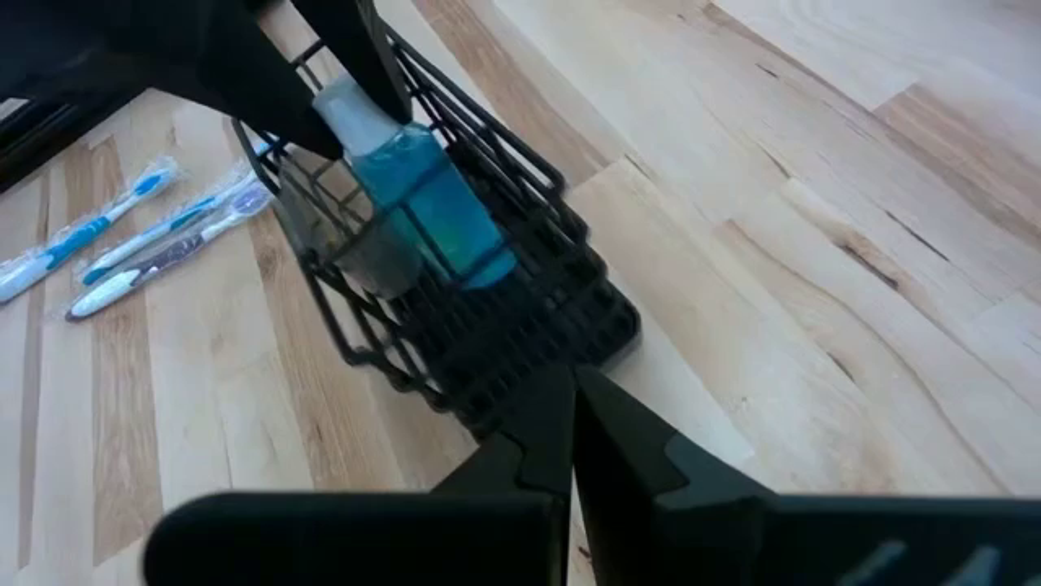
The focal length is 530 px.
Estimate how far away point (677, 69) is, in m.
0.279
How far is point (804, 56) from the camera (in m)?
0.255
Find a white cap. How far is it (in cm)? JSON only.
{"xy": [363, 127], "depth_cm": 16.3}
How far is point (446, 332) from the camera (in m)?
0.224
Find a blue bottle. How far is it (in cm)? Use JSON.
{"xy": [396, 153], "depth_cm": 17.0}
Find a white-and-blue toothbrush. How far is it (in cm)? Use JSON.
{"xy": [207, 204], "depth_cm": 36.0}
